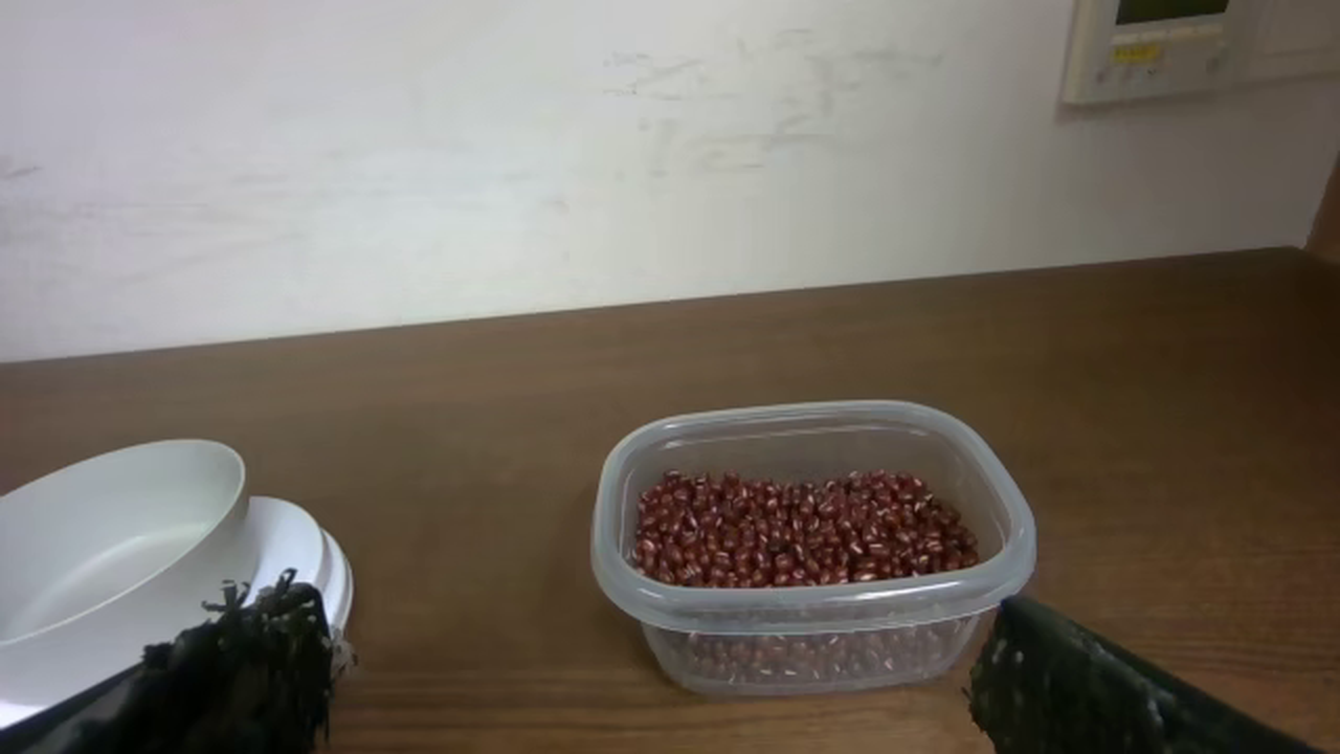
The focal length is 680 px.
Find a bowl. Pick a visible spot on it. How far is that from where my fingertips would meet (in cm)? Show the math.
Where the fingertips would meet: pixel (662, 625), depth ~ 9.5 cm
Bowl: pixel (844, 637), depth ~ 23.6 cm
Forward = object depth - fingertip depth = 23.6 - 9.5 = 14.1 cm
Right of the fingertips ~ 6.3 cm
Down from the fingertips ~ 5.6 cm
Straight-line distance = sqrt(forward**2 + right**2 + down**2) = sqrt(14.1**2 + 6.3**2 + 5.6**2) = 16.4 cm
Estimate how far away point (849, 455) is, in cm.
31.5
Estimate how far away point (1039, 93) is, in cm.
54.1
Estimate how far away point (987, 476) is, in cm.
26.3
